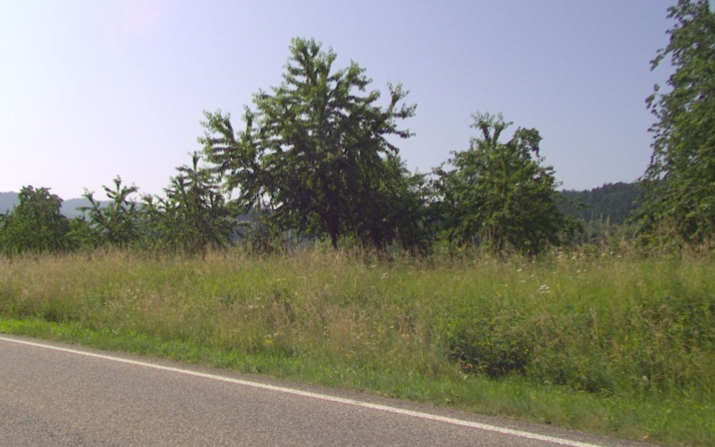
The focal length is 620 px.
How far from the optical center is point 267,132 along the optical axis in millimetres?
19041

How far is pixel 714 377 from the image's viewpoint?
23.2 feet

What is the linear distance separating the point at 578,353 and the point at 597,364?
1.04 ft

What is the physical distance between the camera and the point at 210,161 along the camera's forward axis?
64.0 ft

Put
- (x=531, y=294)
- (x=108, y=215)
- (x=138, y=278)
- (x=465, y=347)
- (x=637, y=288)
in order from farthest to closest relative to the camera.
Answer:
(x=108, y=215) → (x=138, y=278) → (x=531, y=294) → (x=637, y=288) → (x=465, y=347)

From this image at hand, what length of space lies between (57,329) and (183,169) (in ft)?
51.6

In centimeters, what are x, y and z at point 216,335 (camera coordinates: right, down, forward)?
(-222, 171, 943)

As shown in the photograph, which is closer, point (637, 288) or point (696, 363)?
point (696, 363)

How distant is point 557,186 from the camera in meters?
17.8

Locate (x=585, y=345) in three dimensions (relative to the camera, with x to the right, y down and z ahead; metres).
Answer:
(2.65, 1.41, 7.72)

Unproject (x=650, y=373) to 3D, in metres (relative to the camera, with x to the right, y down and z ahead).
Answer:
(3.16, 1.60, 7.25)

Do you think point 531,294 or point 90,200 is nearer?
point 531,294

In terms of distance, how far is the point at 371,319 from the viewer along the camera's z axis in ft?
28.0

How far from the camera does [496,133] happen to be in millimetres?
19336

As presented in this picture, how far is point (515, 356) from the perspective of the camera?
312 inches

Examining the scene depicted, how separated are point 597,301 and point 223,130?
1363 centimetres

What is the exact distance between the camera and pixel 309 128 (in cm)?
1989

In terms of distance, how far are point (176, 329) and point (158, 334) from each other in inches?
11.9

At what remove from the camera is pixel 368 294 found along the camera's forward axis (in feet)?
36.1

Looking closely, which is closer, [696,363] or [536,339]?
[696,363]

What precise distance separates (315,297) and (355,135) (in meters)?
11.0

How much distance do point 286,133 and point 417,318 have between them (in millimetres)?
11016

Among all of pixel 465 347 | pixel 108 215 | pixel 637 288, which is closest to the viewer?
pixel 465 347
